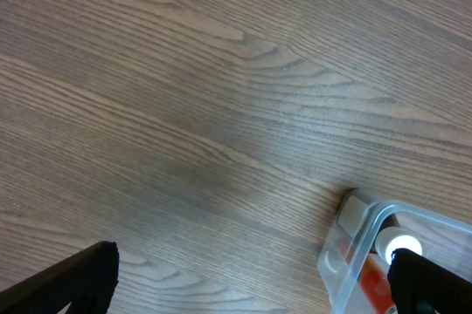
- end effector lateral offset to the container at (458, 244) (inches; use signs: + is right): 10
- the container depth from viewpoint (inches): 14
